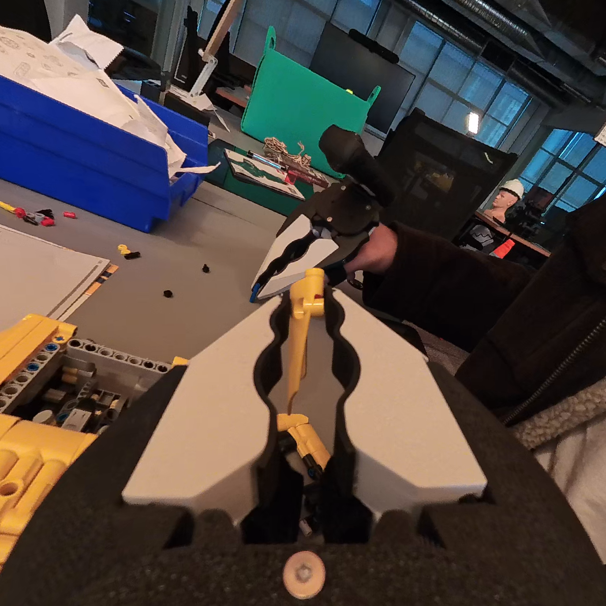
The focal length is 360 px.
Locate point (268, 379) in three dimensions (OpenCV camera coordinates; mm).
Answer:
(-10, 22, 99)

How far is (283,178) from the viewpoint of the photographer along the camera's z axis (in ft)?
3.127

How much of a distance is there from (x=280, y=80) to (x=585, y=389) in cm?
126.0

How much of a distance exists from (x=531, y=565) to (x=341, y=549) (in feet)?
0.096

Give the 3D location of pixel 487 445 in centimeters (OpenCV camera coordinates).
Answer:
(3.8, 3.0, 7.0)

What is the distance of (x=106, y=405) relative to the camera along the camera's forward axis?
0.203 metres

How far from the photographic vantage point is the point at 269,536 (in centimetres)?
19.6

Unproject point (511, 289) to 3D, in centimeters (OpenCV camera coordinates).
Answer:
(23.8, -1.2, 40.1)

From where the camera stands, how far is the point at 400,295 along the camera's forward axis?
0.431 m

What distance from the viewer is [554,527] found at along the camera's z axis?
55mm

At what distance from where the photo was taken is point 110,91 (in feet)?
1.452

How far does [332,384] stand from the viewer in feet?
1.107

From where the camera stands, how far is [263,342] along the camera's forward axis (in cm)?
10.2

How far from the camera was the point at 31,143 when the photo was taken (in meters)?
0.373

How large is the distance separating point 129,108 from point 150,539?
510 mm
